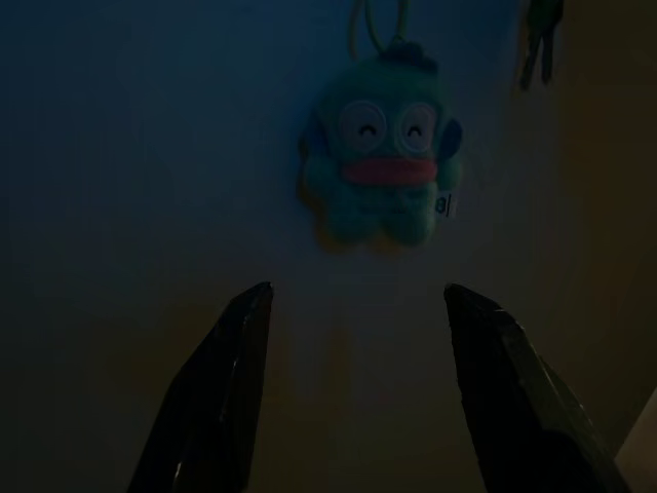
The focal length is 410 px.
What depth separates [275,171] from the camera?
0.23 metres

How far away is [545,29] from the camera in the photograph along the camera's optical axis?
23.7 cm

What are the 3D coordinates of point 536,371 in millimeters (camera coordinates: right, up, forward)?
(36, -22, 72)

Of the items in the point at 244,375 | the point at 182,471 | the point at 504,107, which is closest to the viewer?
the point at 182,471

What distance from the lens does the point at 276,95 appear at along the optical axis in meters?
0.21

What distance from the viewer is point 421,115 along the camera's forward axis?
0.659 ft

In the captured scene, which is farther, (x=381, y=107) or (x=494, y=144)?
(x=494, y=144)

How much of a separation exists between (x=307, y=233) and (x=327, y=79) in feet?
0.29

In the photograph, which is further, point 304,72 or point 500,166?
point 500,166

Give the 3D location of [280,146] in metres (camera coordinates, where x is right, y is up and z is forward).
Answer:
(-0.026, 0.055, 0.224)

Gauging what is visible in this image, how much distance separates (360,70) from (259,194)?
0.09 meters

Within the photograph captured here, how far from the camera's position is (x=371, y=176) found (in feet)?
0.68

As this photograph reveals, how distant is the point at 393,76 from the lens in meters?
0.20

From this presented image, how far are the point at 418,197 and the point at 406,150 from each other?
0.03 metres

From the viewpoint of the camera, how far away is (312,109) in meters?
0.22

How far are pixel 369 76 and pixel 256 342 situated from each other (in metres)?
0.15

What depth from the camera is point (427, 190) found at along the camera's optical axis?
0.715 feet

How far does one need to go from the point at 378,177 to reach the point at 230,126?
0.265 ft

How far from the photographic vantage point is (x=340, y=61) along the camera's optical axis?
213 mm

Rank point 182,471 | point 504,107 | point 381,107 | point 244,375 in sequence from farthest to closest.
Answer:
point 504,107 → point 381,107 → point 244,375 → point 182,471

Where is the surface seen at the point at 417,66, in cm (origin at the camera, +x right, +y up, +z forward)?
(4.3, 8.9, 20.2)
